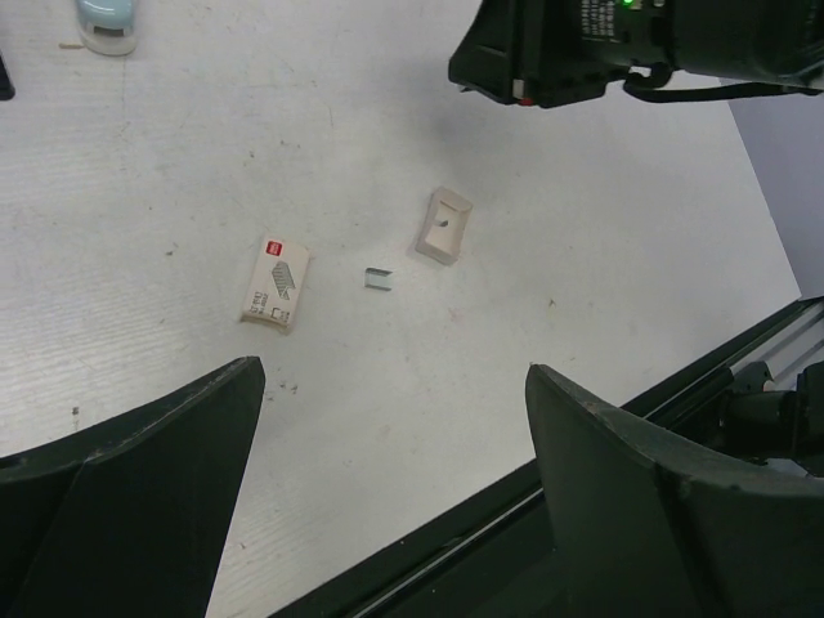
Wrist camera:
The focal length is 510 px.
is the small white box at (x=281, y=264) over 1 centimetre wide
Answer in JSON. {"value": true}
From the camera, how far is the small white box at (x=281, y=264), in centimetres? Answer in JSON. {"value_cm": 30.5}
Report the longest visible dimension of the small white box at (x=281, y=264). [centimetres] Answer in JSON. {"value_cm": 5.1}
